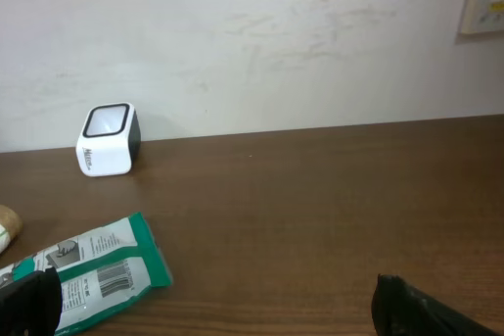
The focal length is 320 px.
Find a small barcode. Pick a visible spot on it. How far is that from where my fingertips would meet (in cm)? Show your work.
Where the fingertips would meet: pixel (207, 291), depth ~ 9.5 cm
Small barcode: pixel (114, 279), depth ~ 31.0 cm
Forward = object depth - fingertip depth = 31.0 - 9.5 = 21.5 cm
Right of the fingertips ~ -9.1 cm
Down from the fingertips ~ 6.7 cm
Total distance = sqrt(forward**2 + right**2 + down**2) = sqrt(21.5**2 + (-9.1)**2 + 6.7**2) = 24.3 cm
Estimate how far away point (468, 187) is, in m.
0.39
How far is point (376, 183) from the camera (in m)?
0.42
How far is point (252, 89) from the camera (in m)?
0.58
